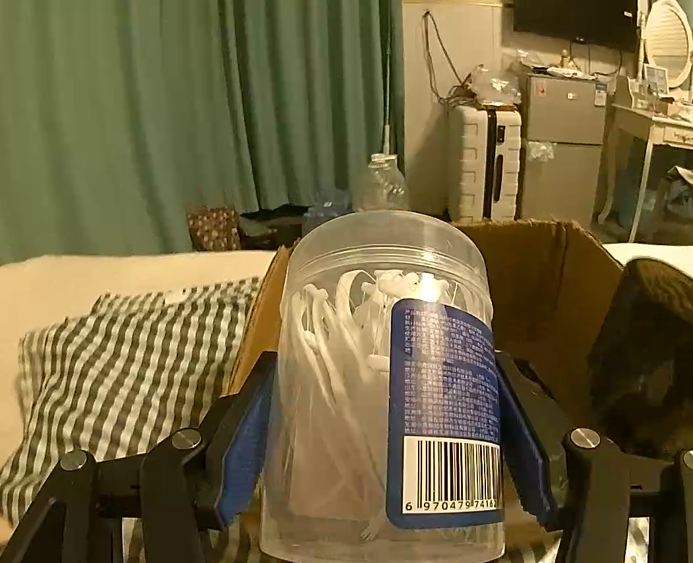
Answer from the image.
From where this photo was taken, how far away is pixel (551, 164)? In centimeters, please. A rough figure will do. Write numbers in words. -> One hundred fifty-five centimetres
Estimate the distance that separates pixel (417, 422) and pixel (215, 241). In centimeters, please. A rough figure will do. Write numbers in words. -> One hundred seventy-five centimetres
How far away does pixel (417, 422) sit from the point where this was shot? In centimeters, please. A rough figure will do. Write numbers in words. -> Seven centimetres
Distance from camera to pixel (461, 140): does it exceed 70 centimetres? -> Yes
What is the true 3D distance from pixel (325, 61) to pixel (473, 381)? In centimeters, please. A rough figure will do. Write numbers in words. -> Two hundred nine centimetres
